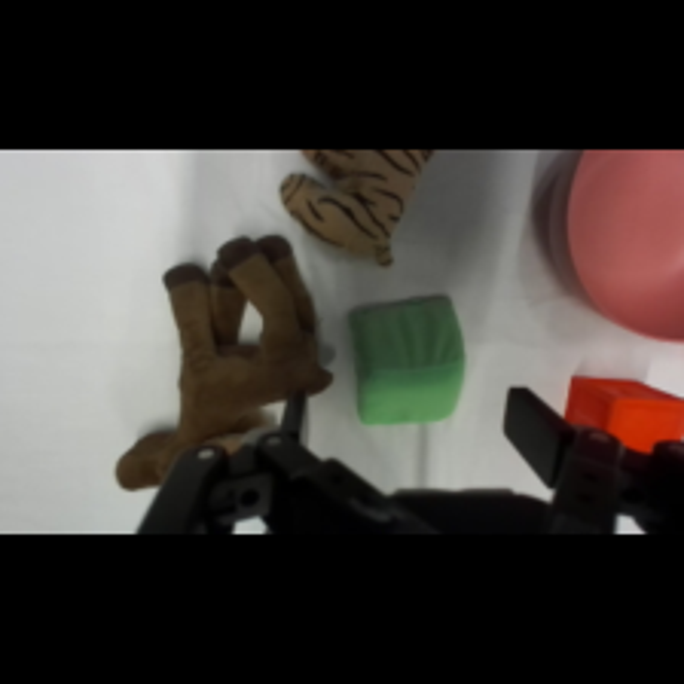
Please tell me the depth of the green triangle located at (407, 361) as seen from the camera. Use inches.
~11.1 inches.
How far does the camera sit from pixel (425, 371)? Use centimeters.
~28.1 centimeters.
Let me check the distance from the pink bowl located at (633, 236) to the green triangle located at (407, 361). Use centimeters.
~20.1 centimeters.
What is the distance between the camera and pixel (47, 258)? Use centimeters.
~29.8 centimeters.
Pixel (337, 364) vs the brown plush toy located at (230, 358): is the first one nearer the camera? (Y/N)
N.
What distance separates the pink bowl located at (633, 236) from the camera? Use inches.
~11.2 inches.
